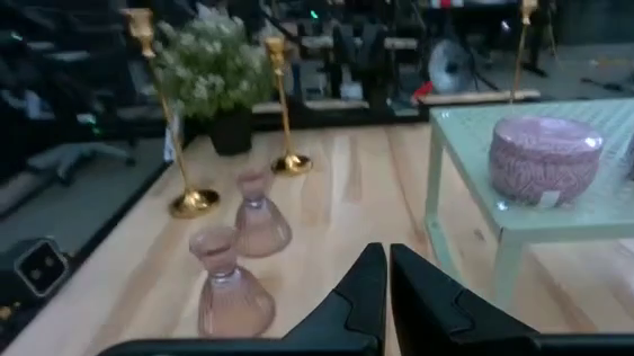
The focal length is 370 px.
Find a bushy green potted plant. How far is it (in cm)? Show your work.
Position in the image: (214, 68)
Edges: (179, 106), (254, 46)
Apparent size = sqrt((254 - 179)**2 + (106 - 46)**2) = 96 px
True size ~ 14.3 cm
Distance = focal length * true size / apparent size = 370 * 14.3 / 96 = 55.1 cm
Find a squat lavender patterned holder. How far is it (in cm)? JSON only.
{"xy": [546, 148], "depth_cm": 20.0}
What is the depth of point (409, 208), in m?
0.469
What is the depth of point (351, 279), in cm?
8.1
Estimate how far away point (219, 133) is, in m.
0.594
